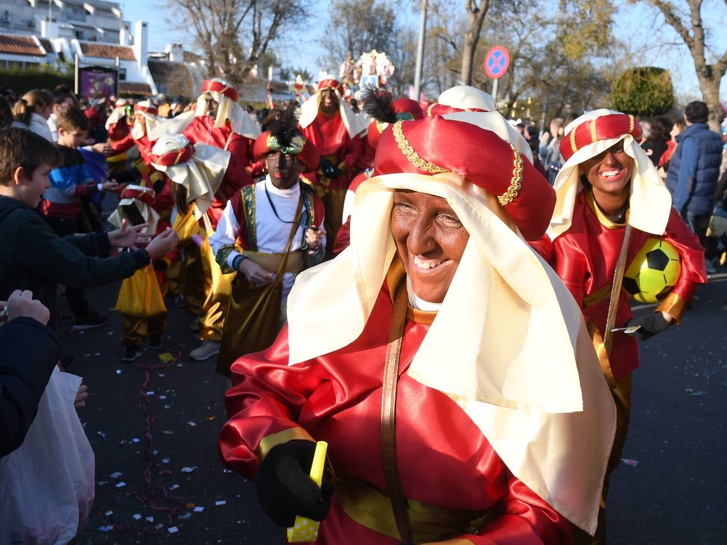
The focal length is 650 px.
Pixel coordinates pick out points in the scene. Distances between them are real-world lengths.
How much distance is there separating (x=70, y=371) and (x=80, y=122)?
2.56m

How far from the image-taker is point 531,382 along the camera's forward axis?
4.55ft

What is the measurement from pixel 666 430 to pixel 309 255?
9.47 feet

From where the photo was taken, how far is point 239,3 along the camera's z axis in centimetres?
3576

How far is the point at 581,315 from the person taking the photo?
5.07 feet

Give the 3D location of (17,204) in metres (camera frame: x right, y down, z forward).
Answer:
(-1.69, -0.33, 3.12)

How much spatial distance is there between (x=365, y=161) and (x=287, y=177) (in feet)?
12.1

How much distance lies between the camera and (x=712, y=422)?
4944 mm

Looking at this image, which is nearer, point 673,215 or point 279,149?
point 673,215

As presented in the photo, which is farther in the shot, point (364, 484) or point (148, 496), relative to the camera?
point (148, 496)

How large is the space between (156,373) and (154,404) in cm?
63

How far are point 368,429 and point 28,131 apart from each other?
8.34 feet

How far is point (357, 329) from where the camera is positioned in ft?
5.43

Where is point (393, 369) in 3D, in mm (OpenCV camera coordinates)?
(77, 250, 1676)

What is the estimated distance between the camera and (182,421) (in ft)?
14.8

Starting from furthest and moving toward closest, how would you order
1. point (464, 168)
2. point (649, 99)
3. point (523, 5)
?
point (649, 99) → point (523, 5) → point (464, 168)

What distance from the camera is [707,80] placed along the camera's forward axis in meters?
17.8

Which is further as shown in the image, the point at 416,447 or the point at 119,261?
the point at 119,261

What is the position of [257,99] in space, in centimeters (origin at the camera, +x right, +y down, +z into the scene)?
(-804, -1314, 4911)

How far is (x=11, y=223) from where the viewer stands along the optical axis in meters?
3.07

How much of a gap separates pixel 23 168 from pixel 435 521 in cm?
262

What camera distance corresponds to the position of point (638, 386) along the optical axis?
219 inches

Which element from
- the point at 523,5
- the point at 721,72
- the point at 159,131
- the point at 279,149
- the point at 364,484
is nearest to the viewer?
the point at 364,484
